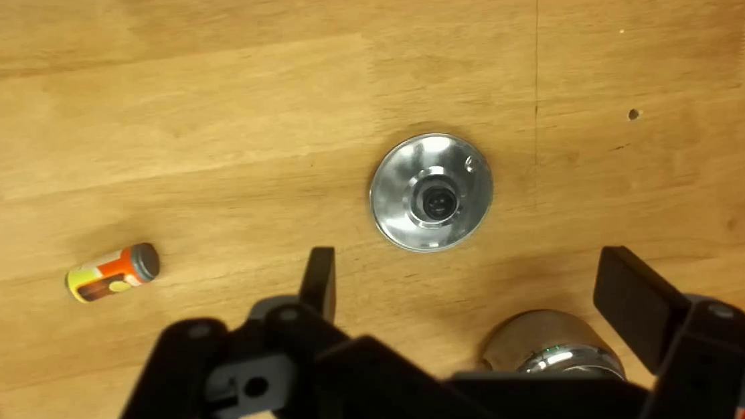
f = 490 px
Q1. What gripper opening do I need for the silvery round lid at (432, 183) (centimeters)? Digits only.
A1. 9.6

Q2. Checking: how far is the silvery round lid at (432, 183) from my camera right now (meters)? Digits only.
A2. 0.373

